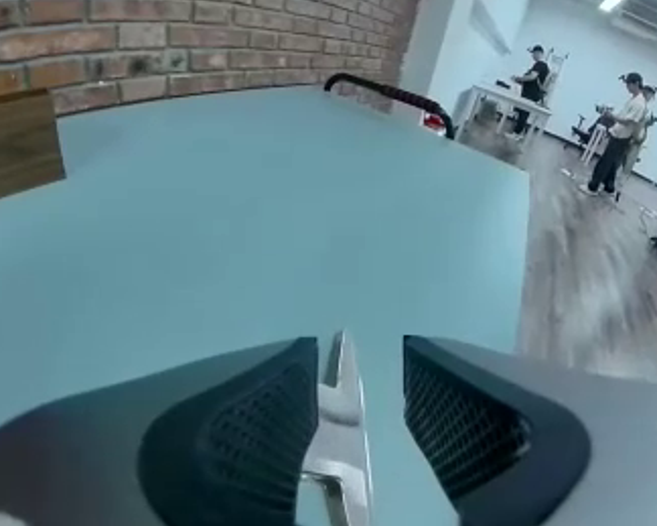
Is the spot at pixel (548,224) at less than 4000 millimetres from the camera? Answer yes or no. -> Yes.
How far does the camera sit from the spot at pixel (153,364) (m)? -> 0.22 metres.
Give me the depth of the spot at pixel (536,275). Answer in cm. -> 163 centimetres.
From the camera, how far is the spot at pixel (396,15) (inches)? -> 45 inches.
